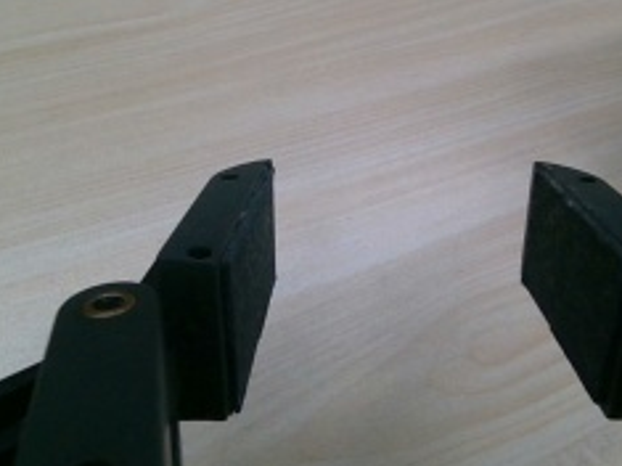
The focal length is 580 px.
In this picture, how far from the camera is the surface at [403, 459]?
14 centimetres.
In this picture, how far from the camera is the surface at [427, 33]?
22 centimetres.
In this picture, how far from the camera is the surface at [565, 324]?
9 centimetres.
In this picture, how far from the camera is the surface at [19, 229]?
16 centimetres.
